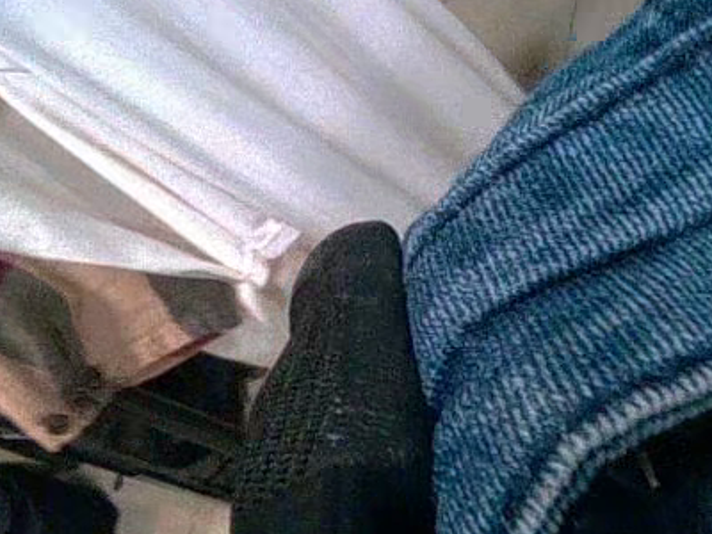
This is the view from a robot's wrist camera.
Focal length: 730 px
**Compared with the denim at <668, 283>, is the spot at <335, 127> farther from the camera? Answer in JSON.**
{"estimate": true}

**Which is closer to where the photo was taken from, the spot at <445, 45> or the spot at <15, 399>? Answer in JSON.**
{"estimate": "spot at <15, 399>"}

**is the camera less than 5.3 inches away from the spot at <248, 483>
Answer in JSON.**
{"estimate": true}

